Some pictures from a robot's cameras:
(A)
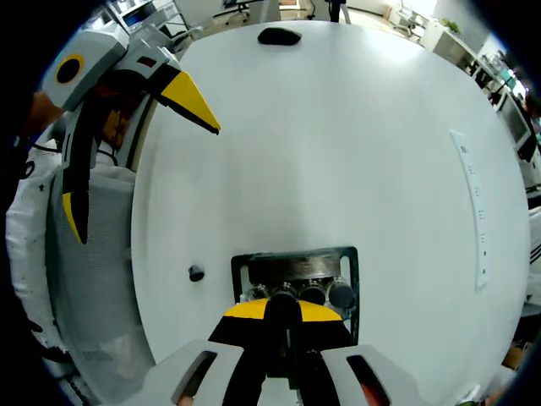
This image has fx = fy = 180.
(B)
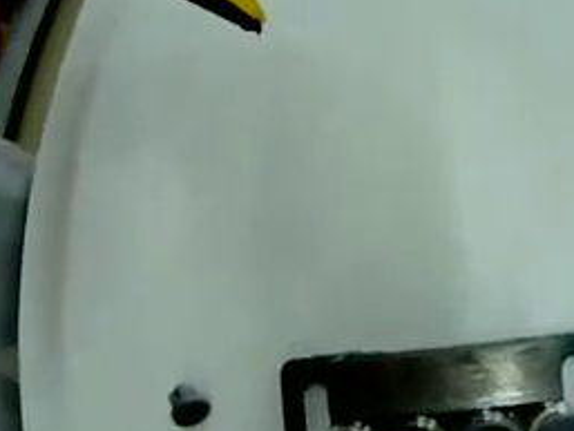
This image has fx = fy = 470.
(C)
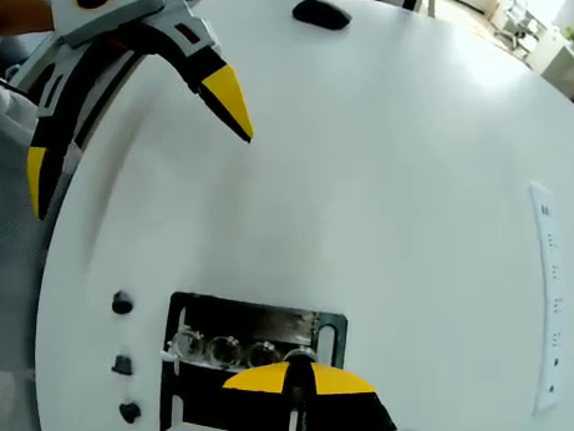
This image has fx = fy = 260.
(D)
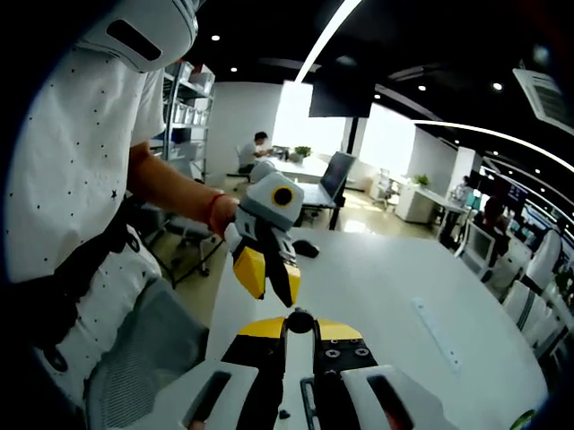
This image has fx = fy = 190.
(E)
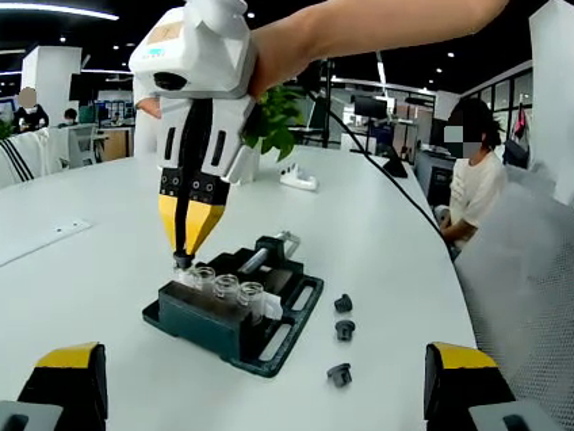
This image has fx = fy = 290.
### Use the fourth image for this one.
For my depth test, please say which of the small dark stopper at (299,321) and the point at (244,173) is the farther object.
the point at (244,173)

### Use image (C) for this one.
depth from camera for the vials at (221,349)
13.4 centimeters

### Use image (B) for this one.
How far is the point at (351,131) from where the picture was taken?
22.4 centimeters

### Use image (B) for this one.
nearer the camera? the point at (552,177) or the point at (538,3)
the point at (552,177)

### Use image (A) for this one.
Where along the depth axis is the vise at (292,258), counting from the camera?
14.7 centimeters

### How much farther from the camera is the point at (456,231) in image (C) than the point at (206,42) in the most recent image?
7.0 centimeters

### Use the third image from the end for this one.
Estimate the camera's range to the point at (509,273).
19.8 centimeters

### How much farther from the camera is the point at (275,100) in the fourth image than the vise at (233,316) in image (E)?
320.8 centimeters

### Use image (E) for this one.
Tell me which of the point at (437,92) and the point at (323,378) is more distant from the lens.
the point at (437,92)

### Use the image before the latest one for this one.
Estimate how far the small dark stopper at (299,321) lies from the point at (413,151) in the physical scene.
579.6 centimeters

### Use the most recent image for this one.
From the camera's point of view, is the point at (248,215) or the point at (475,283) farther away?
the point at (248,215)

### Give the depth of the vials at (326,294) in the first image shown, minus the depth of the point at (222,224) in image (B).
-10.7 centimeters

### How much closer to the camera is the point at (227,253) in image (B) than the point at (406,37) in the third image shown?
12.5 centimeters

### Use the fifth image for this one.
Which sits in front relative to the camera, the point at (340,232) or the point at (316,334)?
the point at (316,334)

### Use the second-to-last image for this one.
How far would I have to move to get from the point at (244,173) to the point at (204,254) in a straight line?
214.2 centimeters

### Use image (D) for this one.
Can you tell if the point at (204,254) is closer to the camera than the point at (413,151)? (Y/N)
Y

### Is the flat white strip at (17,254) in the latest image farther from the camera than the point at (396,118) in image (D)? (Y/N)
N

